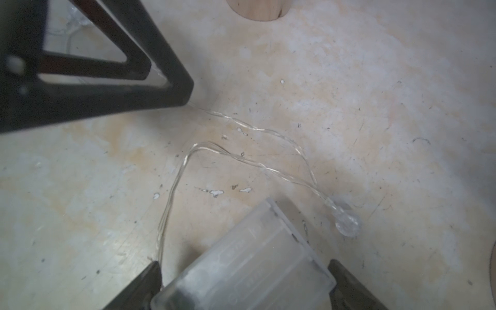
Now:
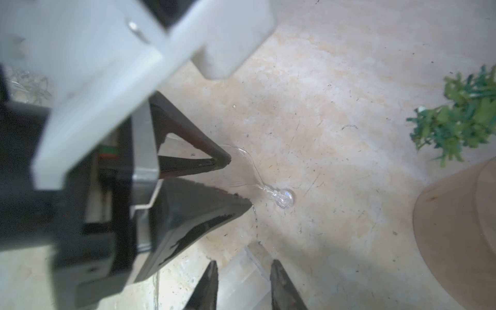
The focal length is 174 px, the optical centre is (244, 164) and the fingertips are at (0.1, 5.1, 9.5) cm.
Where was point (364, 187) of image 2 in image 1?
[437, 219]
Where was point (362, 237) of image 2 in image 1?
[434, 282]
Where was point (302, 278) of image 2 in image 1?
out of view
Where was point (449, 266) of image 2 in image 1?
out of view
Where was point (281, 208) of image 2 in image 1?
[339, 231]
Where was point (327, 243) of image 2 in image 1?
[394, 285]
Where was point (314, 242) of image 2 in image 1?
[379, 281]
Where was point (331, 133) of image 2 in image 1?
[400, 144]
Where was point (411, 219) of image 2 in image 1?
[487, 268]
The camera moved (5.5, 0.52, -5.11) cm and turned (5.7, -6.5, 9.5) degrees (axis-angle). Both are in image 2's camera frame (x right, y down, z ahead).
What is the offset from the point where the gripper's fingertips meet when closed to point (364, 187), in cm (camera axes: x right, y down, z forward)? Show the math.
Match in image 1: (437, 219)
Lens distortion: small
With the camera's turn undone = (437, 219) rotated by (-5.7, 6.5, -9.5) degrees = (505, 208)
Parallax in x = 505 - 364 = 141 px
Pixels from centre = 505 - 244 = 261 px
Depth = (focal length × move right - pixels from centre × move ahead) / parallax = (174 × 5.5 - 261 × (-5.11)) / 141 = (957 - (-1333.71)) / 141 = 2290.71 / 141 = 16.2 cm
Right of the camera ≈ 11.2 cm
Down from the camera ≈ 1.9 cm
From the fingertips = (right, down, depth) - fingertips = (11.2, 1.9, 16.2) - (0.1, 5.1, 9.5) = (11.1, -3.2, 6.7) cm
Is that point where the fingertips would close? no
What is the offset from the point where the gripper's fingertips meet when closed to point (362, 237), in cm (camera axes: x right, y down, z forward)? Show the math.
Match in image 1: (434, 282)
Lens distortion: small
With the camera's turn undone = (434, 282) rotated by (-5.7, 6.5, -9.5) degrees = (526, 288)
Parallax in x = 526 - 362 = 164 px
Pixels from centre = 526 - 244 = 282 px
Depth = (focal length × move right - pixels from centre × move ahead) / parallax = (174 × 5.5 - 282 × (-5.11)) / 164 = (957 - (-1441.02)) / 164 = 2398.02 / 164 = 14.6 cm
Right of the camera ≈ 9.9 cm
Down from the camera ≈ 5.6 cm
From the fingertips = (right, down, depth) - fingertips = (9.9, 5.6, 14.6) - (0.1, 5.1, 9.5) = (9.8, 0.5, 5.1) cm
Is that point where the fingertips would close? no
